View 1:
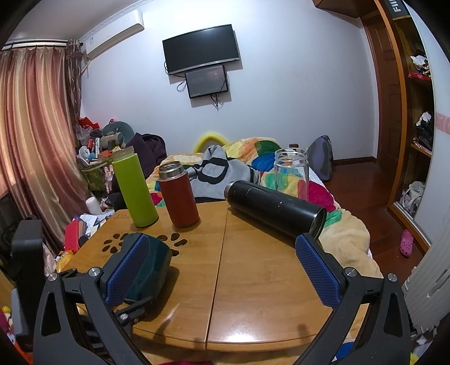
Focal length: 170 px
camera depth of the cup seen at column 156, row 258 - 0.19 m
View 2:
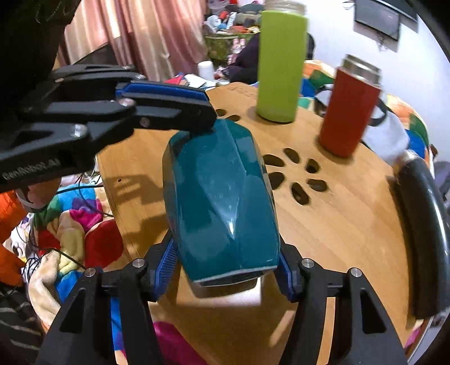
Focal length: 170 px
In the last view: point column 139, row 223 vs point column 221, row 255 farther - point column 139, row 223
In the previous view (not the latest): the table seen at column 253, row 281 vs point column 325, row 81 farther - point column 325, row 81
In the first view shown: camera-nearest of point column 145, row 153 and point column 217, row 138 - point column 145, row 153
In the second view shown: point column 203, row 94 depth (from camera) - 0.10 m
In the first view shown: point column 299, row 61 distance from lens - 1.33 m
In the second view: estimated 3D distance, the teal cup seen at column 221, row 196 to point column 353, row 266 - 0.14 m
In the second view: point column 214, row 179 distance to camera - 0.08 m
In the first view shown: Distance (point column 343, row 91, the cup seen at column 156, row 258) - 2.24 m
